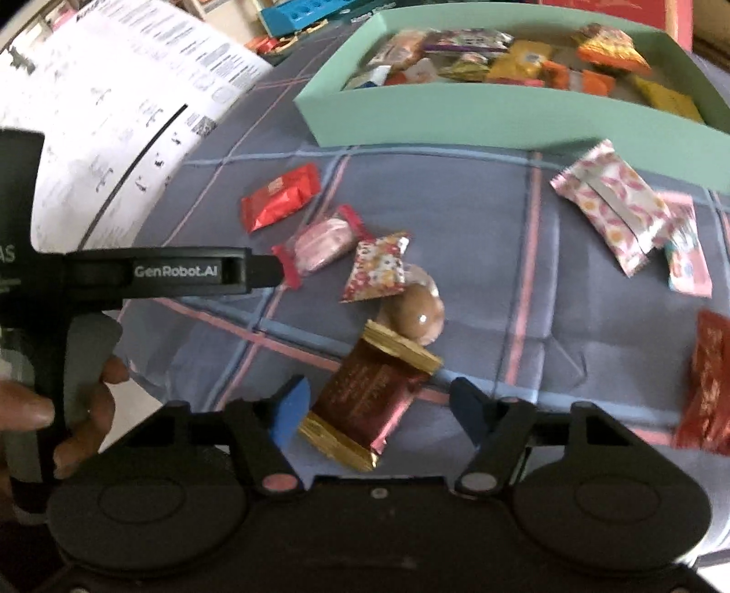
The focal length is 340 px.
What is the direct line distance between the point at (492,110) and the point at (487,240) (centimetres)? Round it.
10 cm
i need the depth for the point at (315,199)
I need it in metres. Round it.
0.26 m
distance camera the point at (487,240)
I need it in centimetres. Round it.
20 cm
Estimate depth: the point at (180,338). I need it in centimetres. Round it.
23 cm
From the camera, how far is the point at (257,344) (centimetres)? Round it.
21 cm
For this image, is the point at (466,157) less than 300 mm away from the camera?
yes
